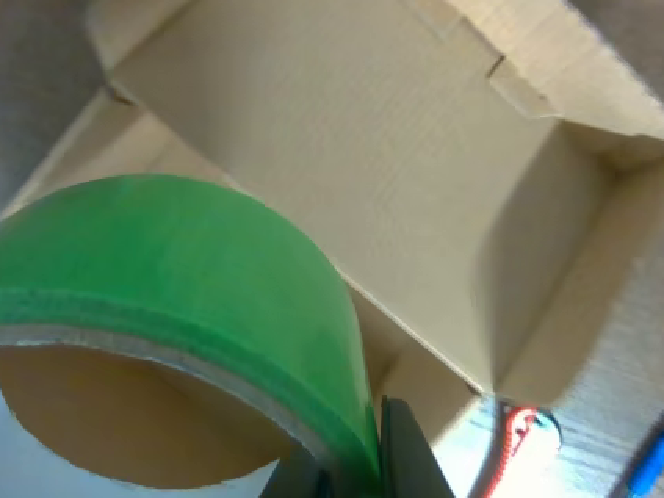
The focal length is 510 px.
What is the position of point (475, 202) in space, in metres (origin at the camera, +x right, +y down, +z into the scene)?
(0.061, -0.020, 0.211)

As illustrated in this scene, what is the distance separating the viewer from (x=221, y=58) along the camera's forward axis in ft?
0.63

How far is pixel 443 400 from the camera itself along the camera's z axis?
0.23m

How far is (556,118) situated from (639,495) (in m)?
0.26

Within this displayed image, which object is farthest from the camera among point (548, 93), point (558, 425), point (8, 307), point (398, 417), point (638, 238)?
point (558, 425)

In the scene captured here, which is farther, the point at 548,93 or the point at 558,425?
the point at 558,425

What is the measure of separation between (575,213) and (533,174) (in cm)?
2.8

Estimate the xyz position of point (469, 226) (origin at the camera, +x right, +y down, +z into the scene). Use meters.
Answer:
(0.057, -0.010, 0.210)

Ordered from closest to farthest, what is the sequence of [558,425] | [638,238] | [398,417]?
[398,417]
[638,238]
[558,425]

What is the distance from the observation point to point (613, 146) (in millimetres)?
223

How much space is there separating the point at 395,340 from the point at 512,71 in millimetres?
157

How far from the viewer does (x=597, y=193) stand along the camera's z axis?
22.9 cm

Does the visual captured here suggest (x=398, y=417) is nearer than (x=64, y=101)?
Yes

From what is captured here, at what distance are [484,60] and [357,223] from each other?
0.09 meters

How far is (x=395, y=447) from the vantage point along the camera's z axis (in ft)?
0.24

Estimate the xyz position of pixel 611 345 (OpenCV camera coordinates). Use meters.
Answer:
(0.173, 0.060, 0.305)

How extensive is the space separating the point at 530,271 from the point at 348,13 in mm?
132

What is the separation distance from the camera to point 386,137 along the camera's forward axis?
0.20m

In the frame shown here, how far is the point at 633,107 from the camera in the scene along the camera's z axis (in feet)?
0.66

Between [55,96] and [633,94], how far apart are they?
282mm

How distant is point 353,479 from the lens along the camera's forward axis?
2.86 inches

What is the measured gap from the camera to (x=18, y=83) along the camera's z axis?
0.28m

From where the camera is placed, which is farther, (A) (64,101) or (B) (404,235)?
(A) (64,101)
